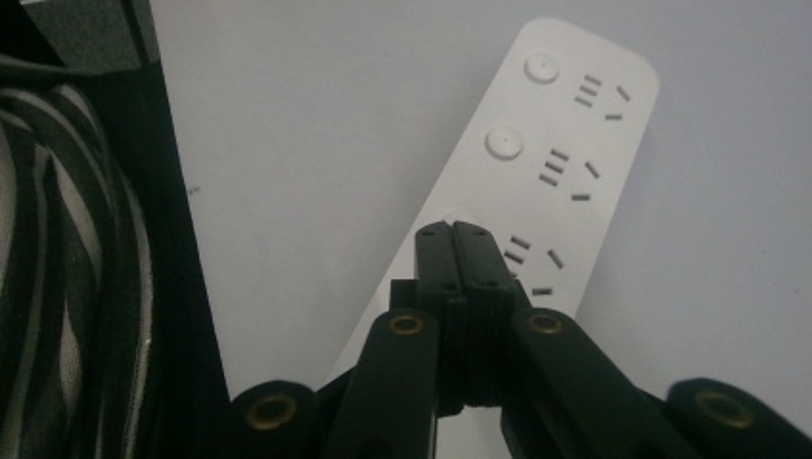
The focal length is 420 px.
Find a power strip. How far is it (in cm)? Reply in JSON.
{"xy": [531, 180], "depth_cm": 16.5}
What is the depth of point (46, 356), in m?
0.17
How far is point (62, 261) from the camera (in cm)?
18.9
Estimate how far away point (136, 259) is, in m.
0.22
